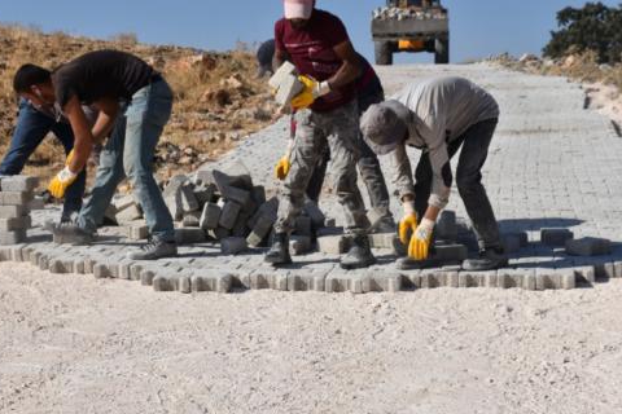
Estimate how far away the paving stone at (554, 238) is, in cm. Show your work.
Endpoints: (540, 237), (573, 237)
True size ≈ 21.8 cm
Size in the image = 573 − 540 = 33 px
Focal length ≈ 960 px
Distance = focal length × true size / size in the image = 960 × 21.8 / 33 = 634.2 cm
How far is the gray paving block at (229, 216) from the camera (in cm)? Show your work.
Endpoints: (233, 201), (223, 228)
True size ≈ 20.5 cm
Size in the image = √((233 − 223)² + (228 − 201)²) = 29 px
Distance = focal length × true size / size in the image = 960 × 20.5 / 29 = 678.6 cm
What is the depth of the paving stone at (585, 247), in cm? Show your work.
Endpoints: (564, 246), (611, 246)
True size ≈ 28.6 cm
Size in the image = 611 − 564 = 47 px
Distance = focal length × true size / size in the image = 960 × 28.6 / 47 = 584.2 cm
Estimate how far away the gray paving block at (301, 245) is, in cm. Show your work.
Endpoints: (289, 245), (313, 245)
True size ≈ 16.1 cm
Size in the image = 313 − 289 = 24 px
Distance = focal length × true size / size in the image = 960 × 16.1 / 24 = 644.0 cm
